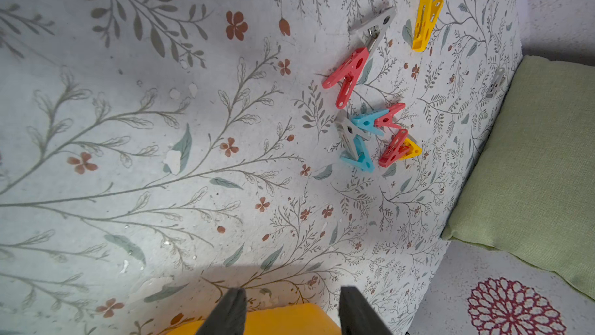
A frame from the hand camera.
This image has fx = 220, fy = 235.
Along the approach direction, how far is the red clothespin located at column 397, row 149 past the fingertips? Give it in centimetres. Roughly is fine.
21 centimeters
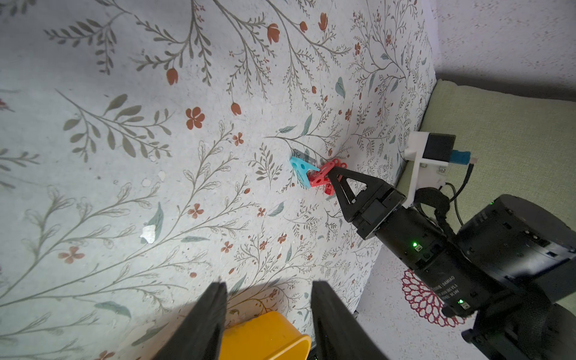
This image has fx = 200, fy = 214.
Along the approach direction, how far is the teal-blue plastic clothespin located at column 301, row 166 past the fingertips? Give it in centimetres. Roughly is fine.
17 centimeters
